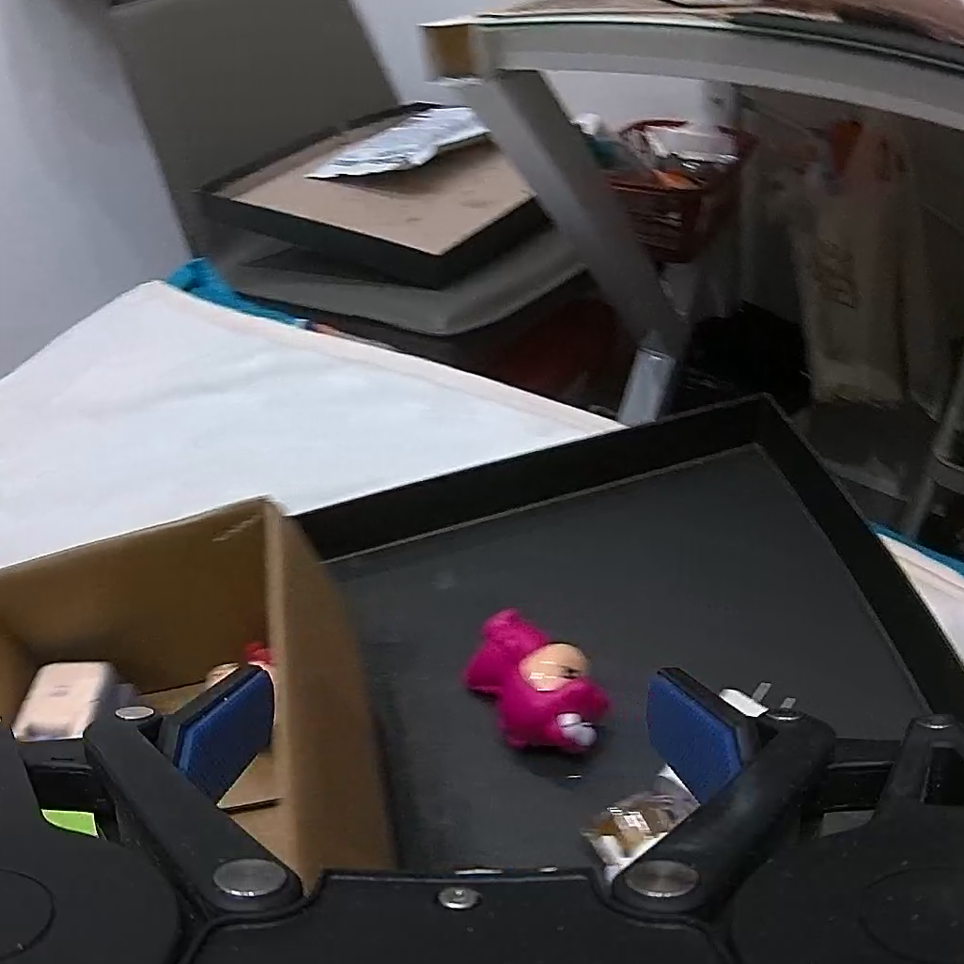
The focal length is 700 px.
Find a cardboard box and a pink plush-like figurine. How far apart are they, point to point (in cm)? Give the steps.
Cardboard box: at (168, 601), depth ≈ 26.9 cm
Pink plush-like figurine: at (539, 682), depth ≈ 25.6 cm
Difference across the image ≈ 15.2 cm
Depth difference = 26.9 − 25.6 = 1.3 cm
Total distance = √(difference across the image² + depth difference²) = √(15.2² + 1.3²) = 15.3 cm
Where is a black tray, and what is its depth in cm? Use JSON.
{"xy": [696, 542], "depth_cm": 32.6}
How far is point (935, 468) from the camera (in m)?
0.577
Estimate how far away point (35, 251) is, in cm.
132.7
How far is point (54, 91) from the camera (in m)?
1.195
